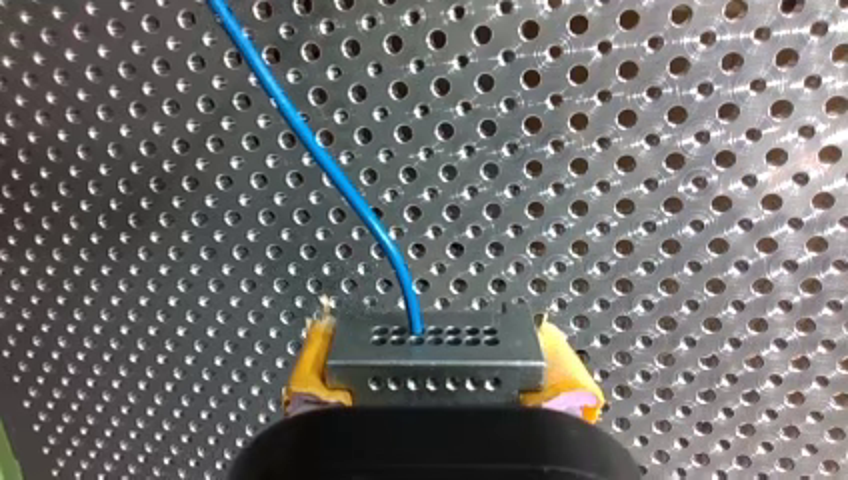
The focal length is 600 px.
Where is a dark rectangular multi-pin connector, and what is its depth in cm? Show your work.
Position in the image: (437, 347)
Endpoints: (329, 355), (543, 355)
Apparent span = 543 - 329 = 214 px
Actual span ≈ 4.0 cm
Depth = focal length · actual span / apparent span = 600 · 4.0 / 214 = 11.2 cm
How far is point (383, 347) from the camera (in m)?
0.115
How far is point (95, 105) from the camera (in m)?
0.316
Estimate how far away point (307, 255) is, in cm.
32.5
